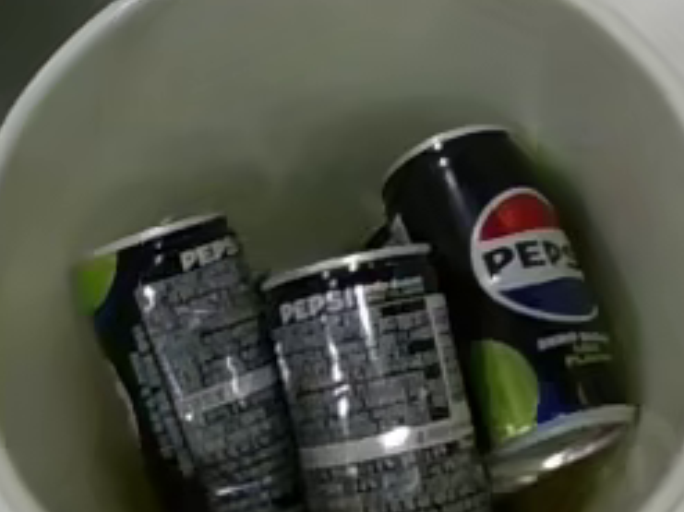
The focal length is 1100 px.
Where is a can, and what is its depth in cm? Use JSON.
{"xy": [397, 485], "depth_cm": 30.7}
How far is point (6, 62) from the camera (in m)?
0.448
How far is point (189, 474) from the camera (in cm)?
32.5
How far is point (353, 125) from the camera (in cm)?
39.3
